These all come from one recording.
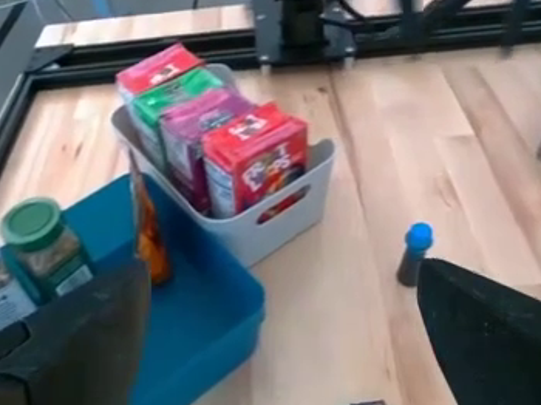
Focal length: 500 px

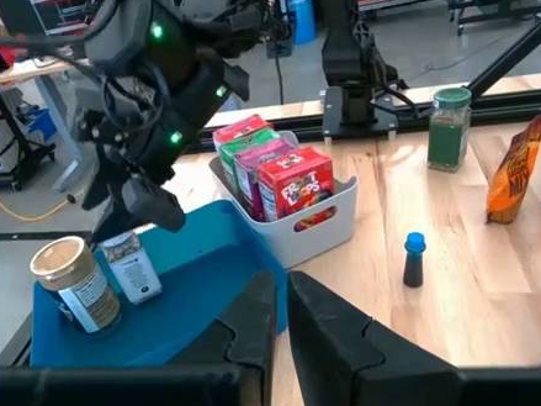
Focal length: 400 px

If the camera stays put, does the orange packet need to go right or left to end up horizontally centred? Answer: Left
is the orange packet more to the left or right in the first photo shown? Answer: Left
